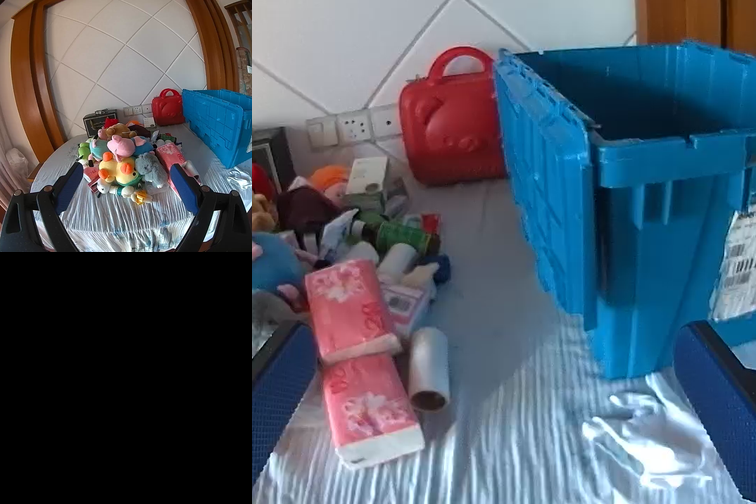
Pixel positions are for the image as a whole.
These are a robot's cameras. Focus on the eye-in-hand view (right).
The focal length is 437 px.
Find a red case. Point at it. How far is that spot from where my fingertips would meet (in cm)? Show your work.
Where the fingertips would meet: at (499, 315), depth ≈ 12.9 cm
Red case: at (451, 128), depth ≈ 91.4 cm
Ahead = object depth - fingertip depth = 91.4 - 12.9 = 78.5 cm
Right of the fingertips ≈ -9.3 cm
Down from the fingertips ≈ -18.0 cm
Distance = √(ahead² + right² + down²) = √(78.5² + (-9.3)² + (-18.0)²) = 81.1 cm
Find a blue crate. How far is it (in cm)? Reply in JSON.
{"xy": [708, 209], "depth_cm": 34.3}
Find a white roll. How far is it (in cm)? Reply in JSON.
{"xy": [431, 367], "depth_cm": 45.8}
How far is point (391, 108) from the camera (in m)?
1.032
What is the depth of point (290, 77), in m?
0.958
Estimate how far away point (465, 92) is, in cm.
90.6
